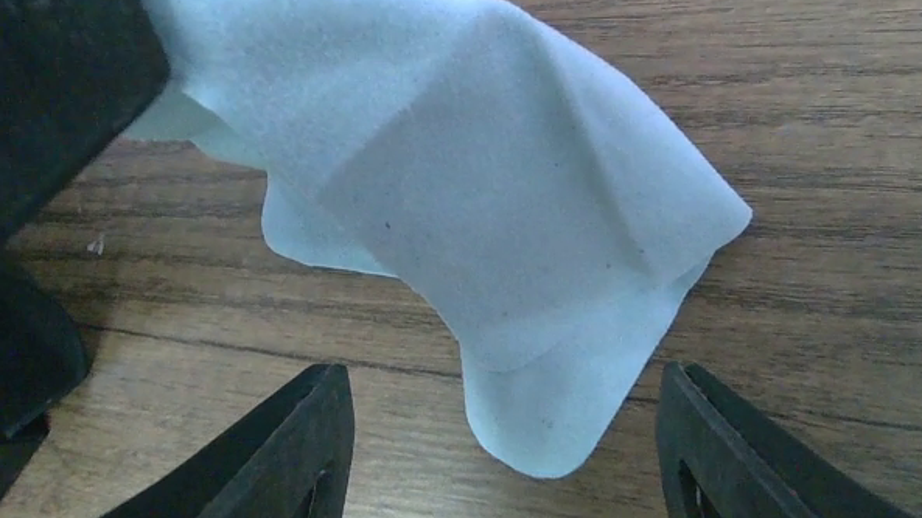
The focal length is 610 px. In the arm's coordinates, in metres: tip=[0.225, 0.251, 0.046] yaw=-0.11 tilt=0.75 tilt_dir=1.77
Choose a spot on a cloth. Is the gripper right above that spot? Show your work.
Cloth: pixel (443, 145)
Where the gripper would land: (540, 394)
Offset right in the image ≈ -0.001 m
Offset up in the image ≈ 0.034 m
Image right, in the arm's axes = (cos(yaw), sin(yaw)) = (cos(-0.11), sin(-0.11)) = (0.994, -0.110)
Image up, in the arm's axes = (-sin(yaw), cos(yaw)) = (0.110, 0.994)
Move = offset right × image right + offset up × image up = -0.001 × (0.994, -0.110) + 0.034 × (0.110, 0.994) = (0.003, 0.034) m
New position = tip + move = (0.225, 0.251) + (0.003, 0.034) = (0.228, 0.285) m
Distance to move = √(0.003² + 0.034²) = 0.034 m
Lined up (within 0.02 m)? 0.034 ≥ 0.02, so no
